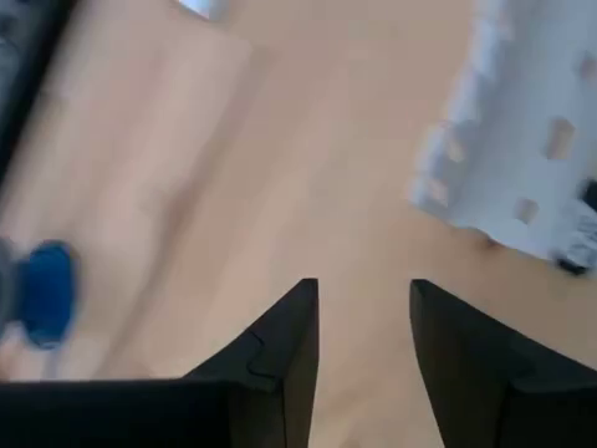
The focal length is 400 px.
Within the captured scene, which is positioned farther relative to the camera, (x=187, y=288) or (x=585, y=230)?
(x=187, y=288)

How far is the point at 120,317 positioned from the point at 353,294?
0.148 metres

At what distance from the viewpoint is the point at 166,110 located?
0.238 m

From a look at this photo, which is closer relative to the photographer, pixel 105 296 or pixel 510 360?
pixel 510 360

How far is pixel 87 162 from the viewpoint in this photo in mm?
275

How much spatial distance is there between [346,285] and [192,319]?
8.8 centimetres

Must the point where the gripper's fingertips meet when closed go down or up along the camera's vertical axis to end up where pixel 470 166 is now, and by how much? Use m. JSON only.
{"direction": "up", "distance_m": 0.041}

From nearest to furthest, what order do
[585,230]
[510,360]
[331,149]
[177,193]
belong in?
[510,360] < [585,230] < [331,149] < [177,193]

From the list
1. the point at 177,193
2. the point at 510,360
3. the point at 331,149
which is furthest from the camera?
the point at 177,193

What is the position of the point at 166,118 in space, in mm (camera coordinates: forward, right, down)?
(237, -75, -60)

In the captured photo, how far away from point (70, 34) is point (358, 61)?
245 mm

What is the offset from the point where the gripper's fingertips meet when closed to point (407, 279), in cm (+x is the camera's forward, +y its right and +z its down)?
(4.0, 2.2, 0.1)

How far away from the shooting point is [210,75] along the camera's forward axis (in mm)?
221

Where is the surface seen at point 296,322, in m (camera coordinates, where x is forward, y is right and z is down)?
(0.076, 0.000, 0.019)

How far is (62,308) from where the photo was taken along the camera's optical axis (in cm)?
26.0

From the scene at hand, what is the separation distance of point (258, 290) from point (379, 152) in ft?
0.269

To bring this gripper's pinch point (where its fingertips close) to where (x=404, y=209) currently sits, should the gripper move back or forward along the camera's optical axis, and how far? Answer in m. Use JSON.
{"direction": "forward", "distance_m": 0.044}

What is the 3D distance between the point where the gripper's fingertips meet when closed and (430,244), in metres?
0.049

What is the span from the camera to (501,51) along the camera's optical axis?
0.455 feet

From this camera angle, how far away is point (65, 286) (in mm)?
262

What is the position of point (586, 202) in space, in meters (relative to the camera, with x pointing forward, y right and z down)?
(0.120, 0.091, -0.007)

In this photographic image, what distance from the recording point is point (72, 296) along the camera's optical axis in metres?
0.262

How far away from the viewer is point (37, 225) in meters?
0.299

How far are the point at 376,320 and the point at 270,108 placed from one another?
0.110 metres

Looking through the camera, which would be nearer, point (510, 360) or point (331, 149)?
point (510, 360)

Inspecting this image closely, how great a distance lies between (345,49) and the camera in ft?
0.578

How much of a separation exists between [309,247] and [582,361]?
10.6 centimetres
